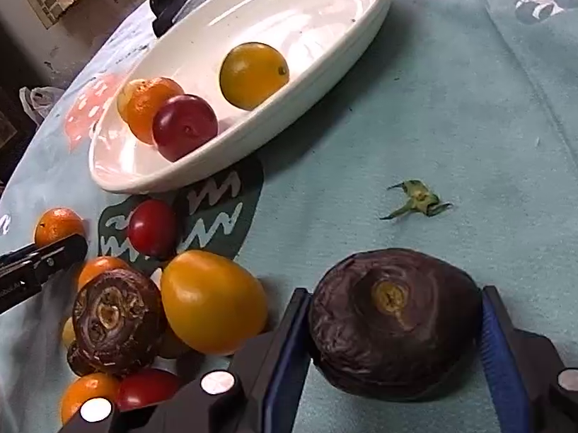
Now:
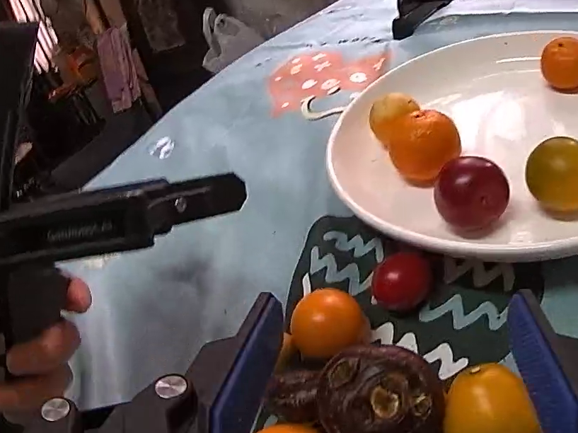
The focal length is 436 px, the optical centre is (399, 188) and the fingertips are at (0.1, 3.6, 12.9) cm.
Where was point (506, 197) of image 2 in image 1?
[212, 118]
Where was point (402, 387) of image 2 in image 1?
[118, 297]
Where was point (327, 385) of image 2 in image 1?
[77, 321]
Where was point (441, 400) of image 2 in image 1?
[160, 299]
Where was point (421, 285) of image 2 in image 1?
[165, 223]
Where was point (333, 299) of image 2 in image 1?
[102, 262]
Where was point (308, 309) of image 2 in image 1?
[83, 277]
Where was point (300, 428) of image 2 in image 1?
[95, 375]
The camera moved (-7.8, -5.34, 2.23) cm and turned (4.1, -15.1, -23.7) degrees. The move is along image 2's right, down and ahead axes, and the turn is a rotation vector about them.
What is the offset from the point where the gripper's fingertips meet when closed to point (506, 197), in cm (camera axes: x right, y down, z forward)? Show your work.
In image 1: (212, 118)
Lens distortion: too large to triangulate
Depth by eye ≈ 22.1 cm
Right of the camera ≈ 5.6 cm
Down from the camera ≈ 0.4 cm
Offset = (right, down, depth) − fingertips = (5.6, 0.4, 22.1) − (0.1, 3.6, 12.9) = (5.5, -3.2, 9.2) cm
Is that point where the fingertips would close? no
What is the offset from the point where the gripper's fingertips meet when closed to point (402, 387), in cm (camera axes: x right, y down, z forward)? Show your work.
In image 1: (118, 297)
Lens distortion: too large to triangulate
Depth by eye ≈ 13.5 cm
Right of the camera ≈ 0.1 cm
Down from the camera ≈ 6.6 cm
Offset = (right, down, depth) − fingertips = (0.1, 6.6, 13.5) − (0.1, 3.6, 12.9) = (0.0, 3.0, 0.6) cm
Is that point where the fingertips would close? no
